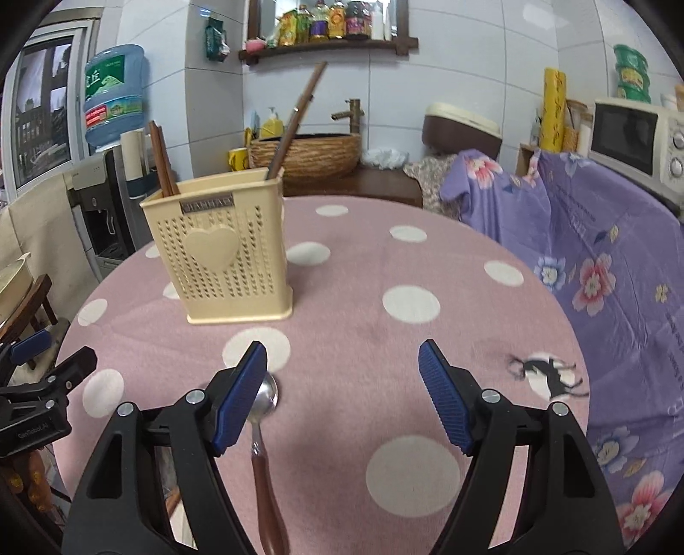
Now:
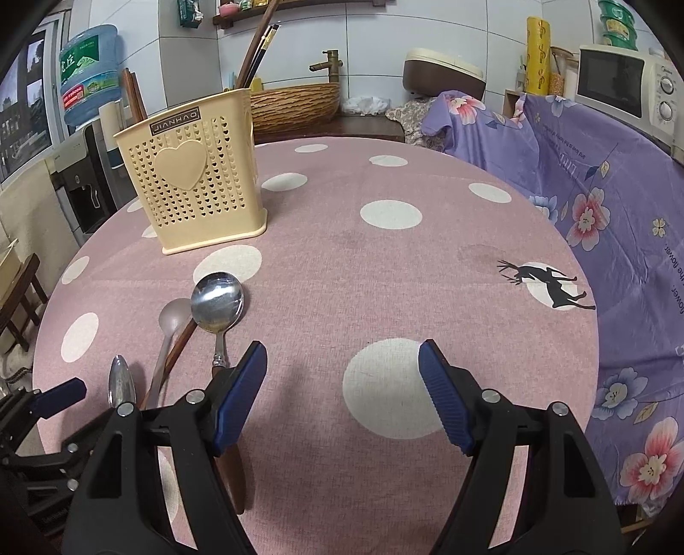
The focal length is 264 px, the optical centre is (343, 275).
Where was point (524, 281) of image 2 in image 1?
[527, 375]
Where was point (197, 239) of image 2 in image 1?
[224, 315]
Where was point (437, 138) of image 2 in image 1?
[454, 202]
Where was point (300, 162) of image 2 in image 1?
[322, 229]
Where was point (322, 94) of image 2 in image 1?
[344, 149]
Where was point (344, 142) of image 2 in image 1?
[364, 206]
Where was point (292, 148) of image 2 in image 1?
[313, 208]
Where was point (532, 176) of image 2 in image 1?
[543, 238]
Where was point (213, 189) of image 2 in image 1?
[243, 273]
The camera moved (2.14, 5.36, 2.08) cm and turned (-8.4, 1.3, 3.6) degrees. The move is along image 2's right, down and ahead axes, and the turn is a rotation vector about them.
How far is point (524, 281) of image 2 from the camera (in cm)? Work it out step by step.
Match in image 1: (527, 375)
Lens distortion: too large to triangulate
Depth ~ 20.2 cm
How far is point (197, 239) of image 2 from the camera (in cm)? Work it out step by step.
Match in image 1: (224, 315)
Lens distortion: too large to triangulate
Depth ~ 25.8 cm
